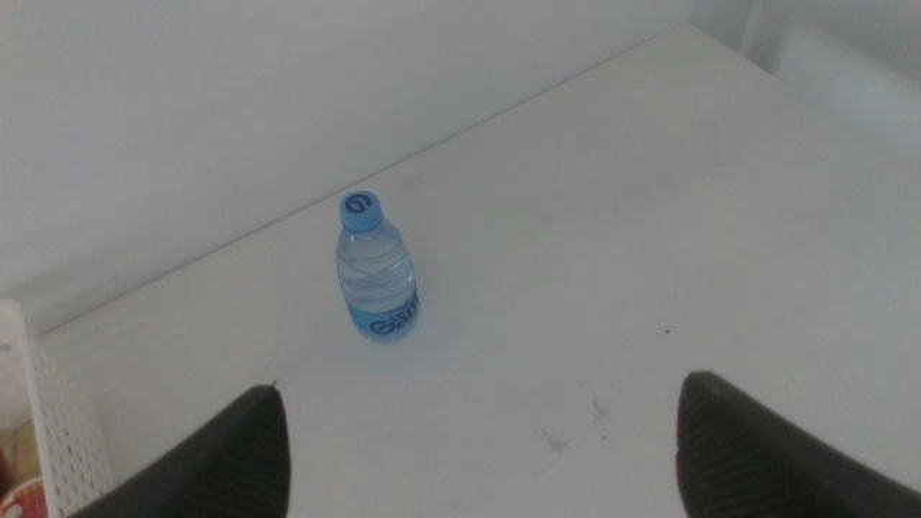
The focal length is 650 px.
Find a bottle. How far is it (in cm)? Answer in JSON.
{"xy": [371, 253], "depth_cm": 52.0}
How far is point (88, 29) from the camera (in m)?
0.485
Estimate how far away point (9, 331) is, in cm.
49.2
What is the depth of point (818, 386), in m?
0.567
